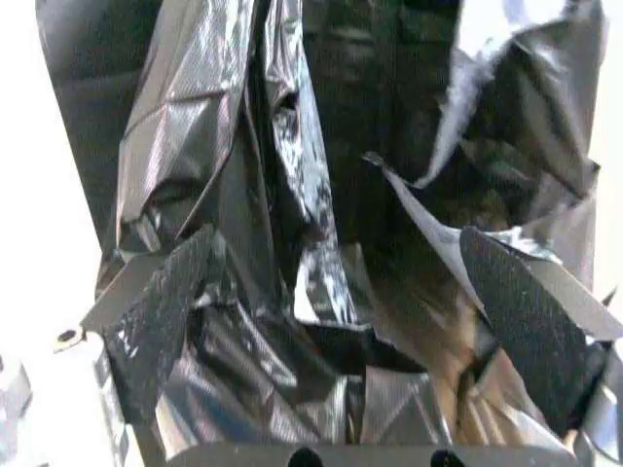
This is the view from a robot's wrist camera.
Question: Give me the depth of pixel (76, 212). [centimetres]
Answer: Depth: 17.4 cm.

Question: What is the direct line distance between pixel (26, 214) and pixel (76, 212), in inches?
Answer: I'd say 0.8 in.

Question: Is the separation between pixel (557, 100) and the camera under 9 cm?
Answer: no

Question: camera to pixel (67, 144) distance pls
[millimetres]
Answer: 160 mm, roughly.

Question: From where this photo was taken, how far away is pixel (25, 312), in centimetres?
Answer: That's 18.1 cm.

